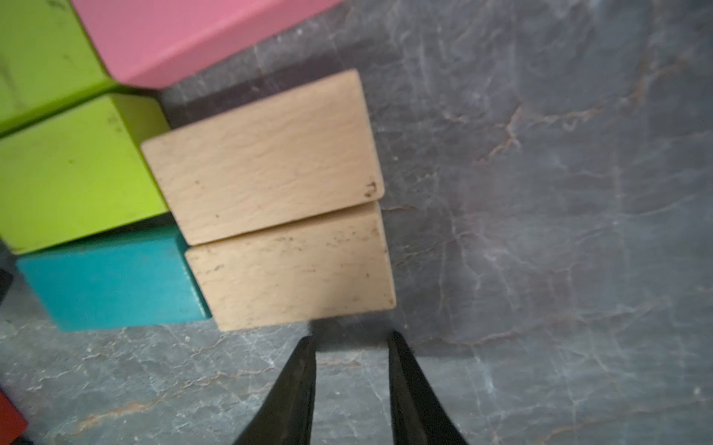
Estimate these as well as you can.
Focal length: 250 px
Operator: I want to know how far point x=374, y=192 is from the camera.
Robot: 0.063 m
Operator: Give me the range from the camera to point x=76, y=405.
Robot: 0.129 m
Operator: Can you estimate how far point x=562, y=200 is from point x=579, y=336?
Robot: 0.050 m
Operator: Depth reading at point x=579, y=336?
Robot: 0.088 m
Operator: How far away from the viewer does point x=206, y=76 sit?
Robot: 0.072 m
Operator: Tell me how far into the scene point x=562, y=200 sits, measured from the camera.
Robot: 0.074 m
